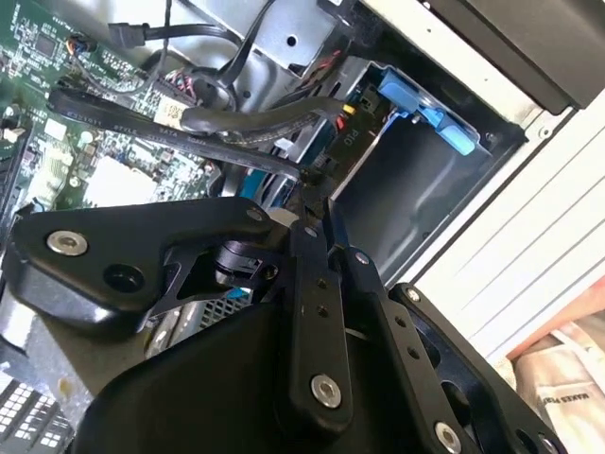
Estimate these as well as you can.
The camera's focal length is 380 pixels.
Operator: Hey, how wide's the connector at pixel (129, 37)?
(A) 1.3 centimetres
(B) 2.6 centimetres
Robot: (A) 1.3 centimetres
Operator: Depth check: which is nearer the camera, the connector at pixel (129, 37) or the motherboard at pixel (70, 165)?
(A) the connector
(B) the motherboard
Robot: (A) the connector
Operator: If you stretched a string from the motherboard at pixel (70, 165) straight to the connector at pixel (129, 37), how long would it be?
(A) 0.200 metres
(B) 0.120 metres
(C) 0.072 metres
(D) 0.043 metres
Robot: (B) 0.120 metres
